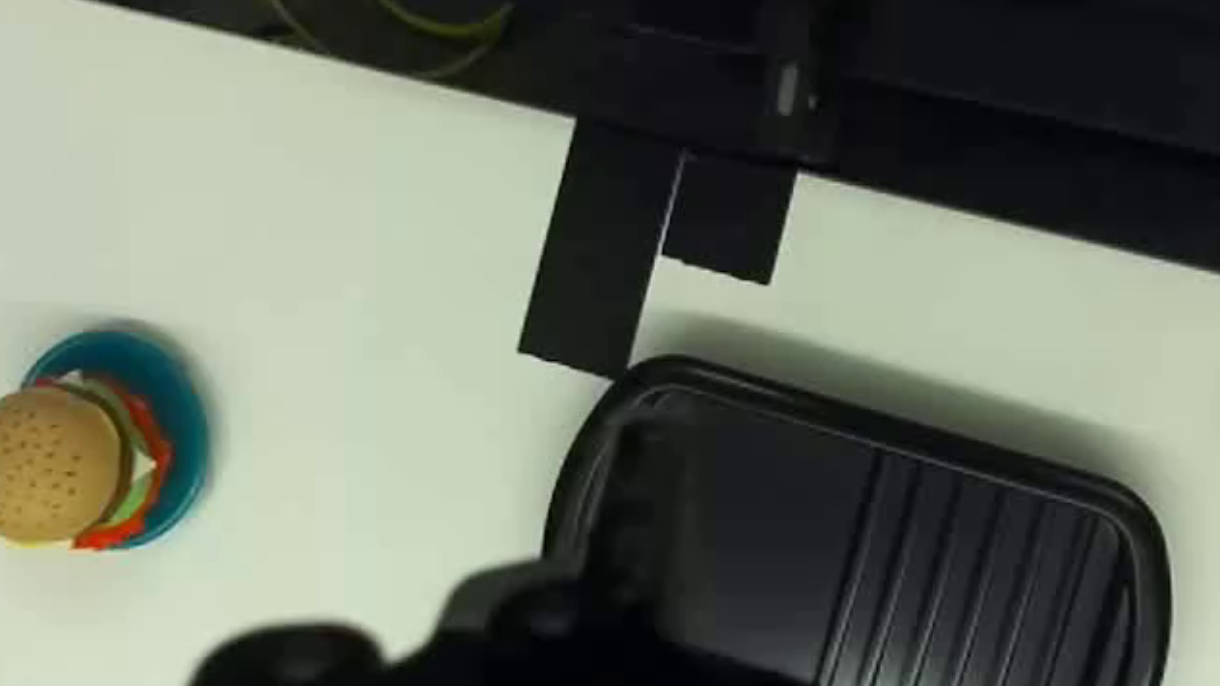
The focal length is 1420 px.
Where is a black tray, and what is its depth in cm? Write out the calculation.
Position in the image: (979, 596)
Edge pixels: (571, 445), (1164, 655)
Size in pixels = √((1164 − 571)² + (655 − 445)²) = 629 px
Real size ≈ 26.0 cm
Distance from the camera = focal length × real size ÷ size in pixels = 1420 × 26.0 ÷ 629 = 58.7 cm
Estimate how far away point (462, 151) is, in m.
0.631
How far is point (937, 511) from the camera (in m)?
0.599
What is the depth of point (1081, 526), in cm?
58.7
